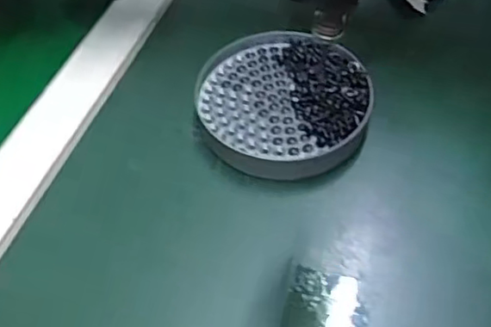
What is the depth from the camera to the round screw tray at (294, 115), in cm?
39.4
